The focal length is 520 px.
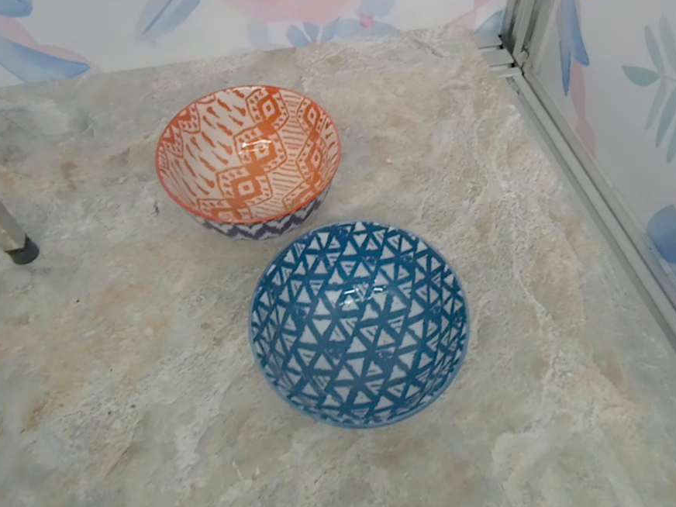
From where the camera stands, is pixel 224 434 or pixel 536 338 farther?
pixel 536 338

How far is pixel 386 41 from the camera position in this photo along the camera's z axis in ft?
1.65

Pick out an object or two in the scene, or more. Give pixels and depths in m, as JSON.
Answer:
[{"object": "triangle bowl", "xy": [360, 324], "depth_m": 0.325}, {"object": "orange-patterned bowl", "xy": [248, 153], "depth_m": 0.399}]

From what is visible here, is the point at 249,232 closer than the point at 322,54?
Yes

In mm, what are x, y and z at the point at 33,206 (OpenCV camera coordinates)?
(-212, -31, 398)

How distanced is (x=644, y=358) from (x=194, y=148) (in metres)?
0.33

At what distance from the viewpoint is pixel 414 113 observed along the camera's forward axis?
446 millimetres

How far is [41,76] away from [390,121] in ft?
1.00

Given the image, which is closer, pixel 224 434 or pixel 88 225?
pixel 224 434

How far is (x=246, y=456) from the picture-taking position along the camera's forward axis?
0.967ft

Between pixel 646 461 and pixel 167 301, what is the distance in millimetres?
306

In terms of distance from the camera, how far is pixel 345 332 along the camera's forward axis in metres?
0.32

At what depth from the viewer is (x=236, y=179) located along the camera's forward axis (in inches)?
15.44

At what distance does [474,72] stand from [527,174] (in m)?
0.12

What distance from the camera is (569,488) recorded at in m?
0.28

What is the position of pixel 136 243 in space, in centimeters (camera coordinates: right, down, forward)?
(-13.5, -0.6, 37.7)

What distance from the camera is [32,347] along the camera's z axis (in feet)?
1.11

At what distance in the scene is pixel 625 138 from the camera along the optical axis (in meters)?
0.43
